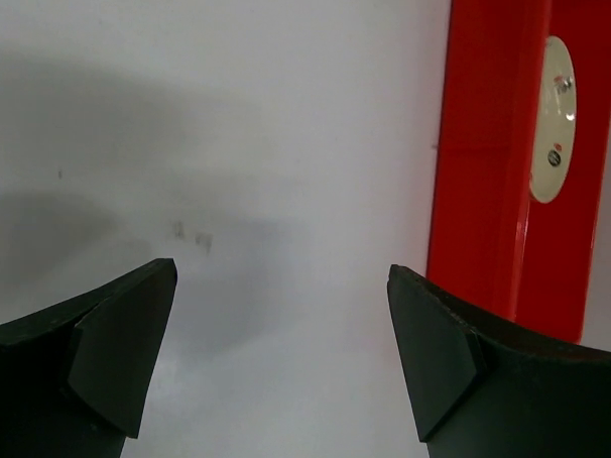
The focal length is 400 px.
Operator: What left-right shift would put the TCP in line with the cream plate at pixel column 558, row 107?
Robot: 10.7in to the right
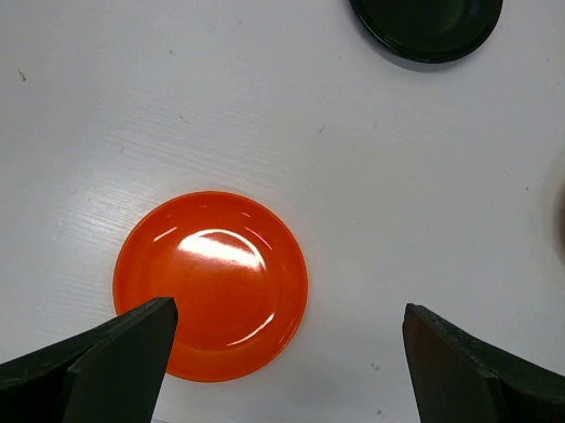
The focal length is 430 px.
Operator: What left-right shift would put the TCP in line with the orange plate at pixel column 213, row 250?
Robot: 2.7in to the left
